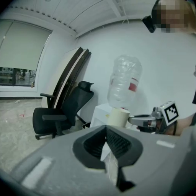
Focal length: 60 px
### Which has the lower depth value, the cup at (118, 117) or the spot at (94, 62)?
The cup at (118, 117) is the nearer one.

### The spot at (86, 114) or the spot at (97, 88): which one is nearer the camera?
the spot at (97, 88)

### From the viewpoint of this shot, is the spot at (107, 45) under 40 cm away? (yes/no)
no

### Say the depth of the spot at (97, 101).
Maybe 104.0 cm.

